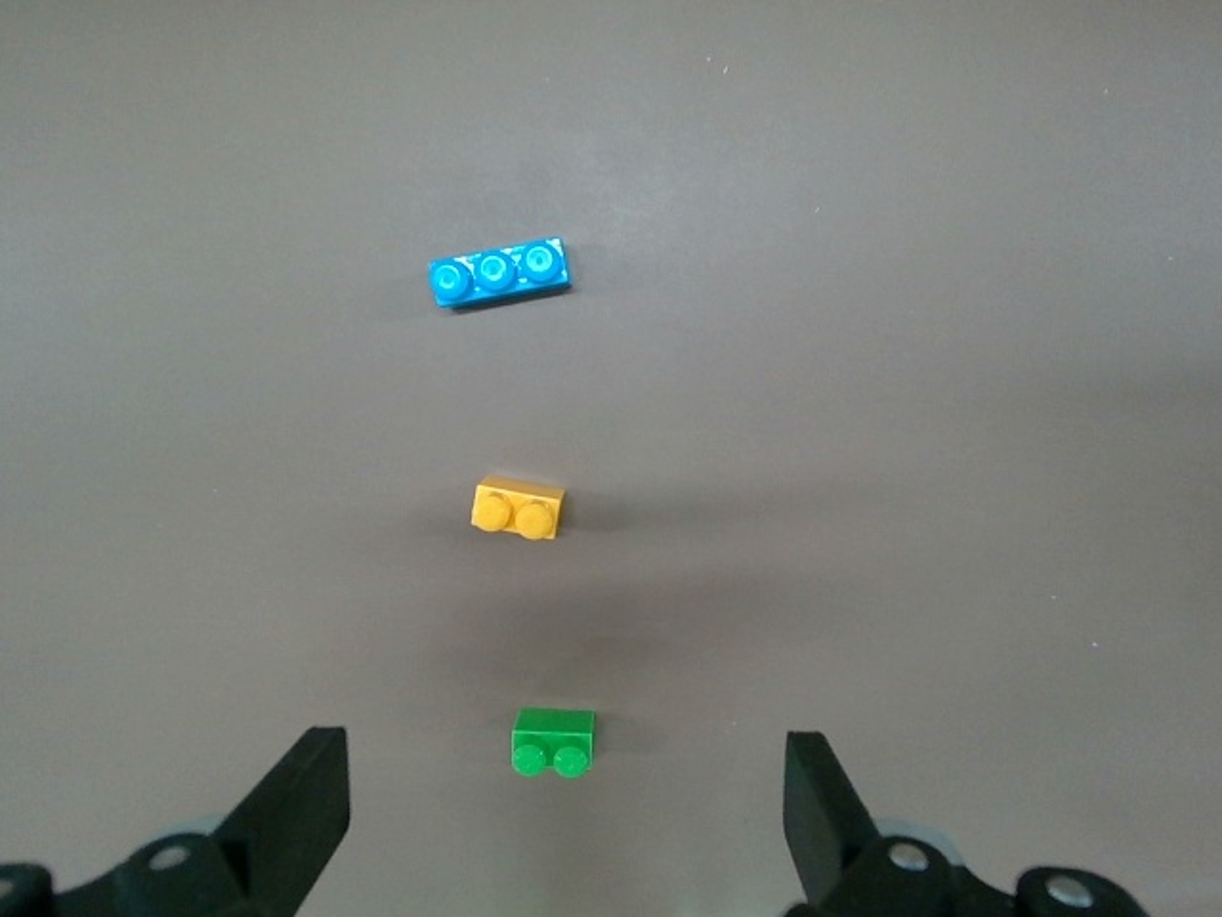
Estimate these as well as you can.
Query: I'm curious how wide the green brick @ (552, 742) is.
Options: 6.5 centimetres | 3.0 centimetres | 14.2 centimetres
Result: 6.5 centimetres
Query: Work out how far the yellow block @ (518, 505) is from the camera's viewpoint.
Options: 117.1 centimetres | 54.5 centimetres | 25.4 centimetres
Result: 54.5 centimetres
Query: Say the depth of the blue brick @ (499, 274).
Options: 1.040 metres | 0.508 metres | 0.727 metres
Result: 0.508 metres
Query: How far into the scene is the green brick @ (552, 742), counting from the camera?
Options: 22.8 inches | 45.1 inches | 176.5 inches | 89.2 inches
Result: 22.8 inches
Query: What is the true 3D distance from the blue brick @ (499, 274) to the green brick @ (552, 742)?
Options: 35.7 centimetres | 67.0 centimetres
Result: 35.7 centimetres
